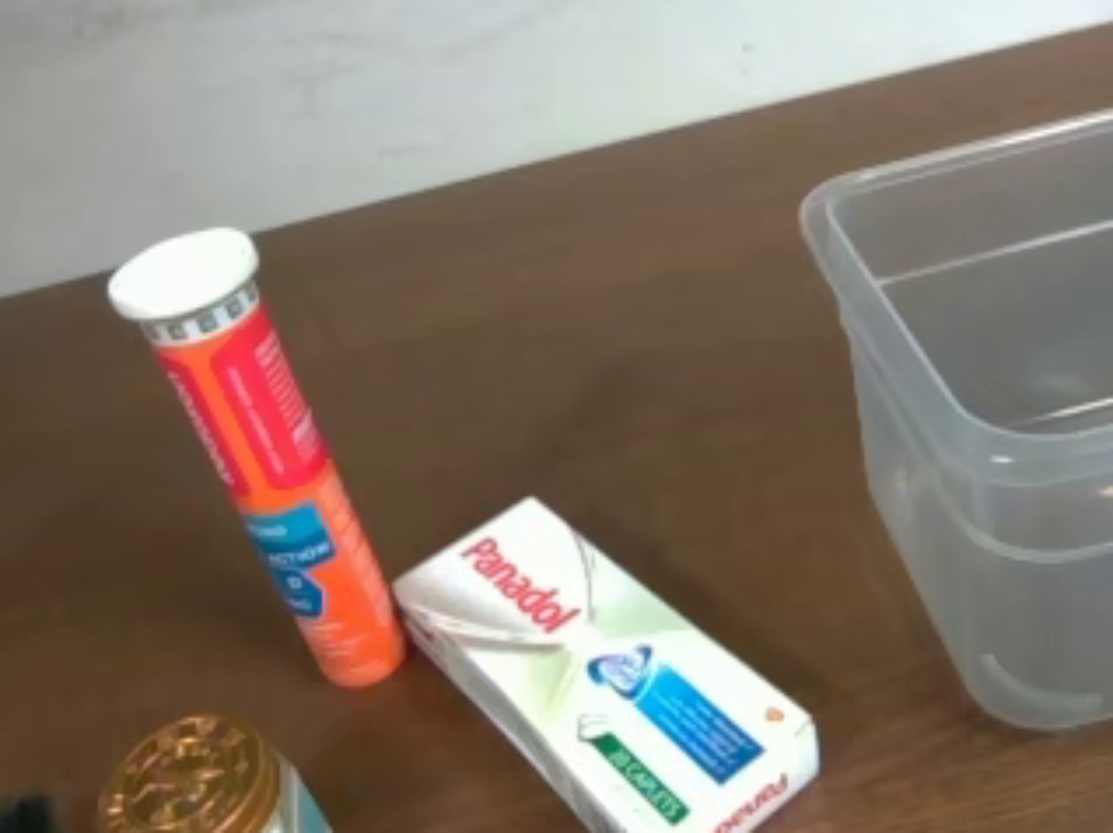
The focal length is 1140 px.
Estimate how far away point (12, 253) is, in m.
0.61
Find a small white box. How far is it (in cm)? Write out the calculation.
Position in the image: (666, 740)
Opposite edges: (527, 752), (676, 614)
Span in pixels = sqrt((676 - 527)**2 + (752 - 614)**2) = 203 px
Real span ~ 5.1 cm
Depth = focal length * real span / span in pixels = 1140 * 5.1 / 203 = 28.6 cm
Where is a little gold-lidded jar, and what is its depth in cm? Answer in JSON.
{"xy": [215, 827], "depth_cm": 24.3}
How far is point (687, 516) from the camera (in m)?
0.36
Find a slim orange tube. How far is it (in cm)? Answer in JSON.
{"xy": [183, 288], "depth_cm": 25.5}
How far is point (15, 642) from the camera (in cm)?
37.5
